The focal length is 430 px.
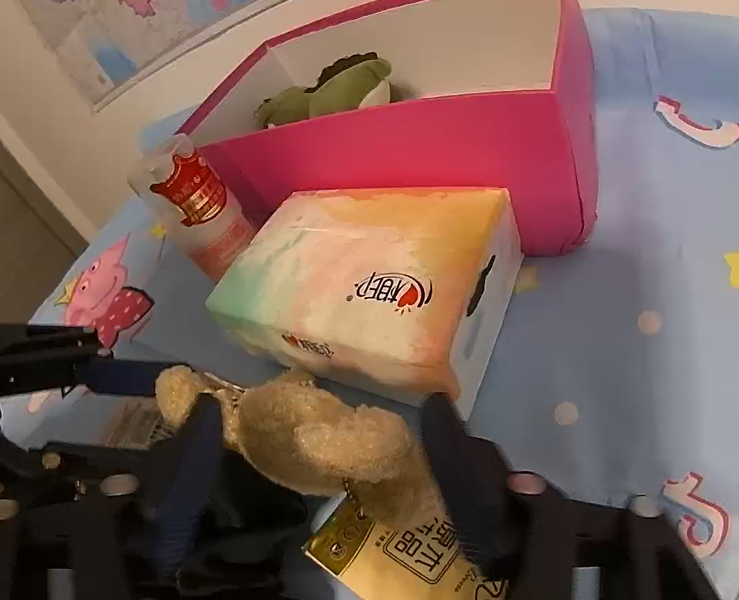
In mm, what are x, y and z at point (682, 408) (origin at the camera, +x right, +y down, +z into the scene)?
(120, 41, 127)

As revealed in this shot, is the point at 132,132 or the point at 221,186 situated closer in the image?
the point at 221,186

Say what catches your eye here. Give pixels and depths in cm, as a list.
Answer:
- yellow packet (411, 567): 11.5 cm
- pink box (425, 151): 17.5 cm
- green plush dinosaur (328, 92): 29.5 cm
- tan plush toy (321, 435): 11.0 cm
- red label (196, 207): 21.2 cm

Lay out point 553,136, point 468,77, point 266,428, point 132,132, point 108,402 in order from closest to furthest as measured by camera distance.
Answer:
point 266,428 < point 553,136 < point 108,402 < point 468,77 < point 132,132

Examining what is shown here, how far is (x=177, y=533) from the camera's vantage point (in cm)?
6.9

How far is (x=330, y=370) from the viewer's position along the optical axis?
0.19 meters

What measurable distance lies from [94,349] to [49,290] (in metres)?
1.42

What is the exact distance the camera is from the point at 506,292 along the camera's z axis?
0.19 m

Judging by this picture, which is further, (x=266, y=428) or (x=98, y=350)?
(x=98, y=350)

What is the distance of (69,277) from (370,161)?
472 mm

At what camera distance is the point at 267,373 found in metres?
0.23

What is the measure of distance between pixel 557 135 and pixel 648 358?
94 millimetres

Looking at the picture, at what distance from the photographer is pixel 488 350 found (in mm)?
174

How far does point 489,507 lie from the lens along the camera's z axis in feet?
0.24

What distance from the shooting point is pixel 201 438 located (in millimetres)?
88

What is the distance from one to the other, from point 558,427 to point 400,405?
0.225 ft

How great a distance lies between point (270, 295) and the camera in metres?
0.18

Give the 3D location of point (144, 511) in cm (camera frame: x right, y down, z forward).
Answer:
(-4.1, 4.0, 6.4)
